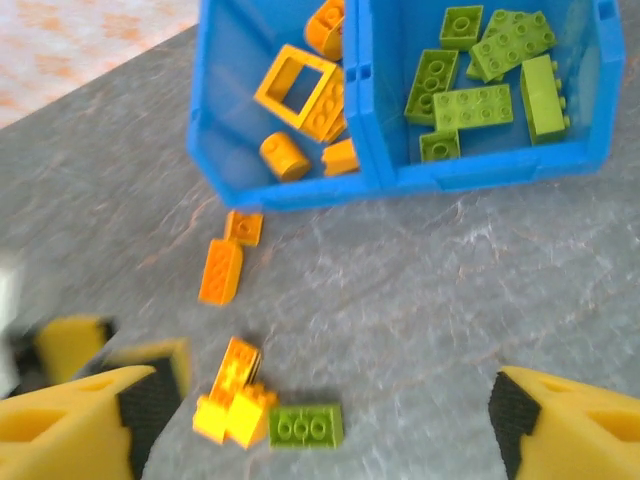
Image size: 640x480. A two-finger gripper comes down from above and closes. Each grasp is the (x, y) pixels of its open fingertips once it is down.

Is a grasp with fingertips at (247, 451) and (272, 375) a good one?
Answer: Yes

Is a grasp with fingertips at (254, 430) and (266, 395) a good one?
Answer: No

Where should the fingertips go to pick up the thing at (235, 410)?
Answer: [[252, 448], [282, 387]]

